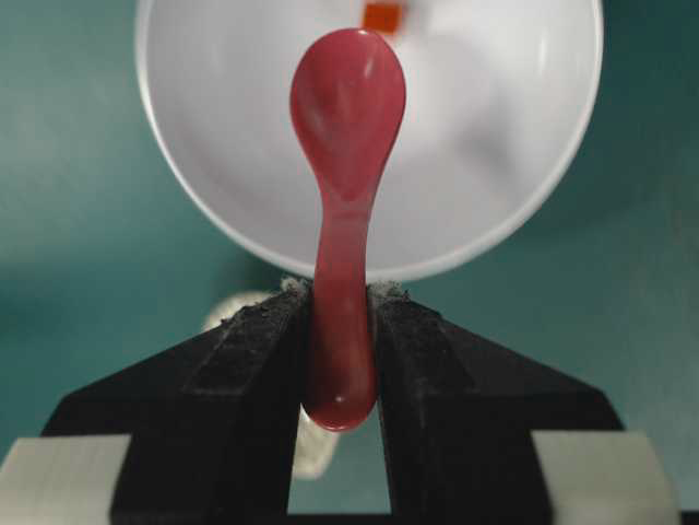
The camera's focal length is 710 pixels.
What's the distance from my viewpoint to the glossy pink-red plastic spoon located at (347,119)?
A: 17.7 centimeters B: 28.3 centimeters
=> A
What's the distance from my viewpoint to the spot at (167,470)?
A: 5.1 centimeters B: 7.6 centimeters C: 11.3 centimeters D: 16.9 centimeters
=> B
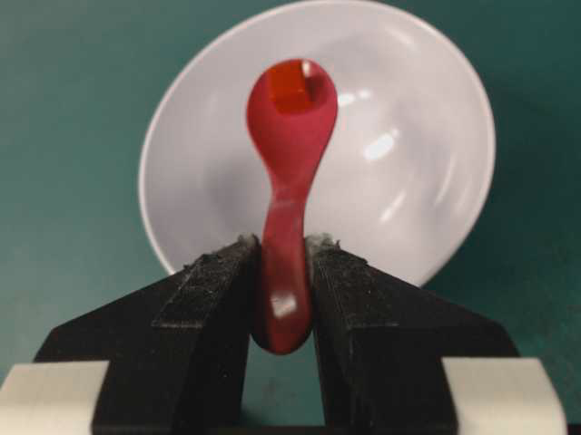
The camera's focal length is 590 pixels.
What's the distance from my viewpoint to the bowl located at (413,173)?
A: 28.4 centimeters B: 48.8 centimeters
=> A
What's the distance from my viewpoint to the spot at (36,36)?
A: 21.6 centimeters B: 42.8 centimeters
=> B
